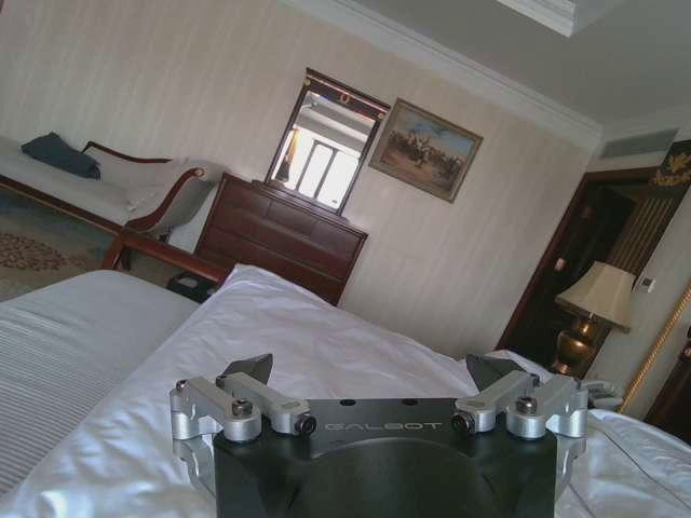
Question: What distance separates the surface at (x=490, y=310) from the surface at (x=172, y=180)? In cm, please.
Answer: 283.1 cm

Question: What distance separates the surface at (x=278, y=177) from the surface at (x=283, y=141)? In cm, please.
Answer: 29.0 cm

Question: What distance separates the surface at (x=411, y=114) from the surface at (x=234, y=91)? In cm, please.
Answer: 145.8 cm

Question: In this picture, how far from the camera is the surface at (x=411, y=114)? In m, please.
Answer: 3.525 m

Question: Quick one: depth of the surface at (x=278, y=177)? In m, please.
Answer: 3.521 m

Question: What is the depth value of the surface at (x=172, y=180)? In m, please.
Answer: 2.858 m

